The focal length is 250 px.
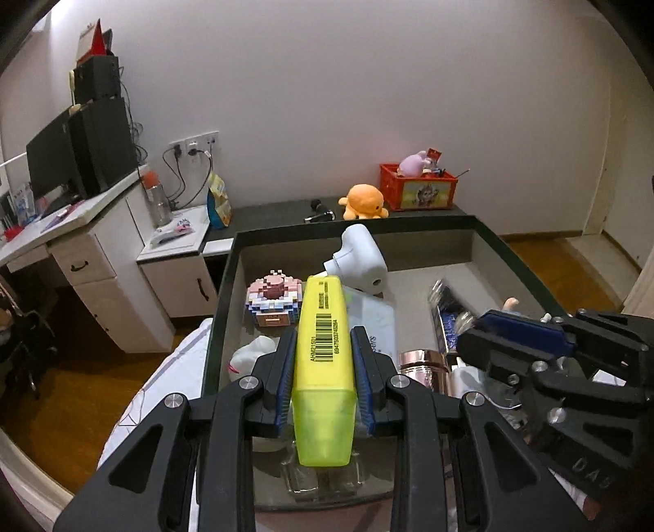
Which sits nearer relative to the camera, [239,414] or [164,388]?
[239,414]

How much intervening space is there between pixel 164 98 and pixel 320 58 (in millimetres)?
689

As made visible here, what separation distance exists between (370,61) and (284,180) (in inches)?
27.29

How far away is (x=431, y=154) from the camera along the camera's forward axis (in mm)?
1086

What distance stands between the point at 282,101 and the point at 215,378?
1.07 metres

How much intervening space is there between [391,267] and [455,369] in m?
0.15

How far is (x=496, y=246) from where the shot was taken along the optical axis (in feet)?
0.74

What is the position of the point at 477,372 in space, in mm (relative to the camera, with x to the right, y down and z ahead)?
(98, 65, 127)

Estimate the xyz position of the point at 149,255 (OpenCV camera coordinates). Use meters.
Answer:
(-0.669, -0.056, 0.815)

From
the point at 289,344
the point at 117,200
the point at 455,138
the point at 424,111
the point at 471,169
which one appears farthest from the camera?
the point at 471,169

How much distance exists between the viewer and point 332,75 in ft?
2.72

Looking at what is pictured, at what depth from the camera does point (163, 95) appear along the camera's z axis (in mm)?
735

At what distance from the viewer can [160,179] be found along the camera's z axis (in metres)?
0.96

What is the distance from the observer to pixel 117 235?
27.09 inches

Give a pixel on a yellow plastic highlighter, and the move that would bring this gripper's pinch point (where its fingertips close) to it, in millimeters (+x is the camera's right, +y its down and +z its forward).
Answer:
(324,360), offset (2, 2, -34)

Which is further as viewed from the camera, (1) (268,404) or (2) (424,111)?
(2) (424,111)

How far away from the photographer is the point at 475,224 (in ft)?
0.84

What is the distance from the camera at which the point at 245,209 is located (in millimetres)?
1117
